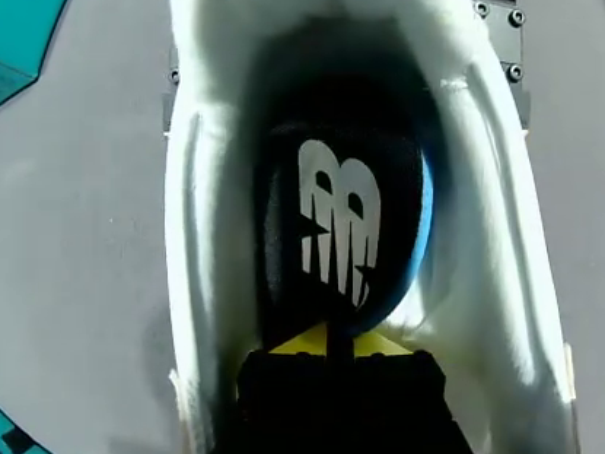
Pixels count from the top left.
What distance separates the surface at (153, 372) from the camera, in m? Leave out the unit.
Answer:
0.159
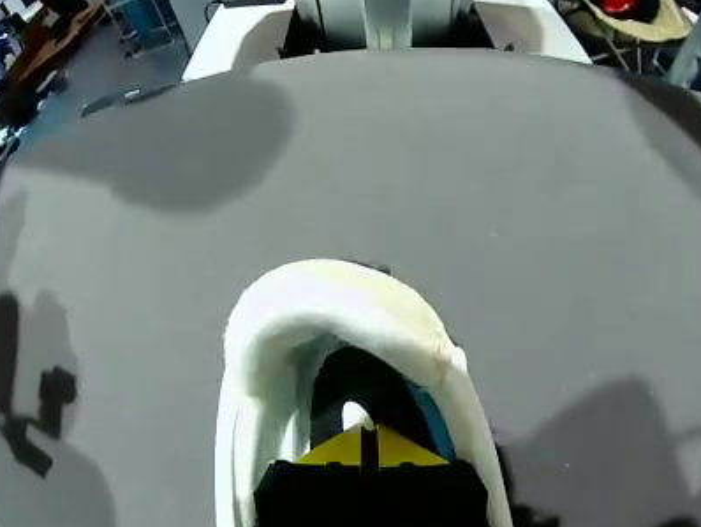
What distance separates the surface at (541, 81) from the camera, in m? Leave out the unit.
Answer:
0.242
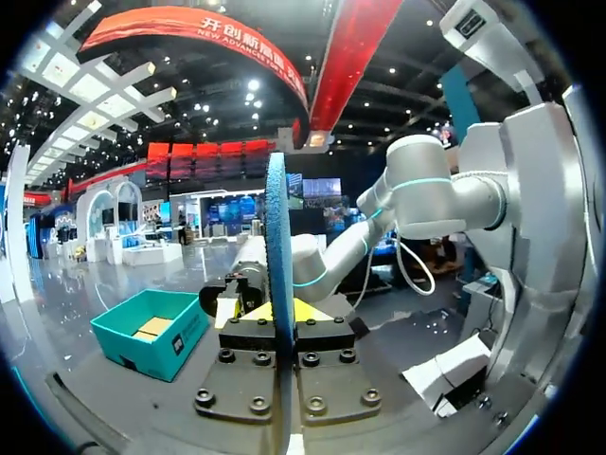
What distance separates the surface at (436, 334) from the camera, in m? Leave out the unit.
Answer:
1.360
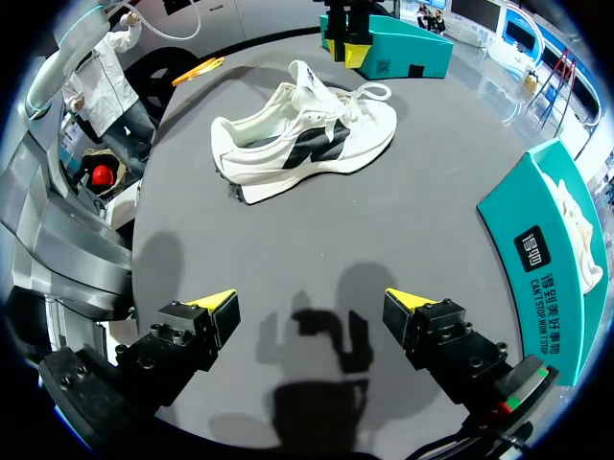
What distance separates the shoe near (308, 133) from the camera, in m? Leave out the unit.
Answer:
0.227
